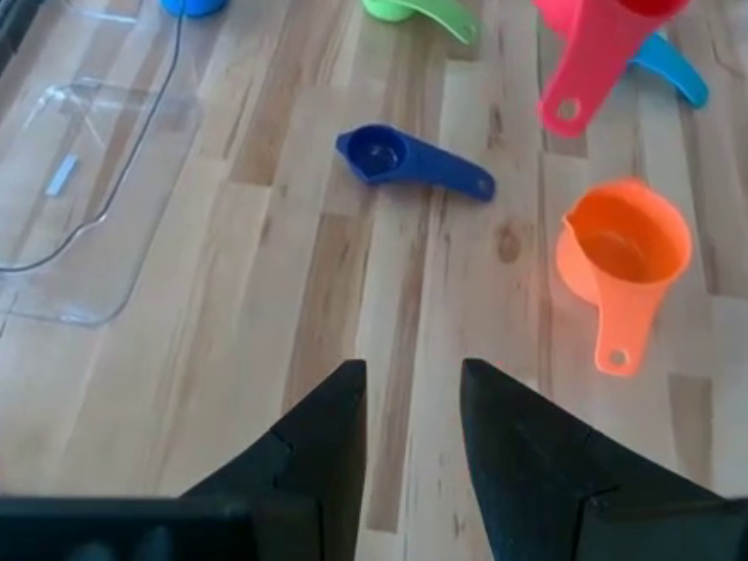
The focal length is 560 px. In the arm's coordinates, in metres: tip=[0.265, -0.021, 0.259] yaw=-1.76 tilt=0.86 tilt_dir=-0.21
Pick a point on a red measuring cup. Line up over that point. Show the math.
Red measuring cup: at (603, 12)
Where the gripper would land: (379, 533)
Offset right in the picture ≈ 0.098 m
Offset up in the picture ≈ 0.199 m
Picture right, in the arm's axes = (cos(yaw), sin(yaw)) = (cos(-1.76), sin(-1.76)) = (-0.188, -0.982)
Picture up, in the arm's axes = (-sin(yaw), cos(yaw)) = (0.982, -0.188)
Move = offset right * picture right + offset up * picture up = 0.098 * (-0.188, -0.982) + 0.199 * (0.982, -0.188) = (0.177, -0.134) m
Target = tip + move = (0.265, -0.021) + (0.177, -0.134) = (0.442, -0.155) m
Distance to move = sqrt(0.177^2 + (-0.134)^2) = 0.222 m
Lined up before moving (within 0.02 m)? 0.222 >= 0.02, so no
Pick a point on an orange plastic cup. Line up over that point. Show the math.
Orange plastic cup: at (627, 242)
Where the gripper would land: (379, 533)
Offset right in the picture ≈ 0.196 m
Offset up in the picture ≈ 0.211 m
Picture right, in the arm's axes = (cos(yaw), sin(yaw)) = (cos(-1.76), sin(-1.76)) = (-0.188, -0.982)
Picture up, in the arm's axes = (-sin(yaw), cos(yaw)) = (0.982, -0.188)
Move = offset right * picture right + offset up * picture up = 0.196 * (-0.188, -0.982) + 0.211 * (0.982, -0.188) = (0.170, -0.232) m
Target = tip + move = (0.265, -0.021) + (0.170, -0.232) = (0.435, -0.253) m
Distance to move = sqrt(0.170^2 + (-0.232)^2) = 0.288 m
Lined up before moving (within 0.02 m)? 0.288 >= 0.02, so no
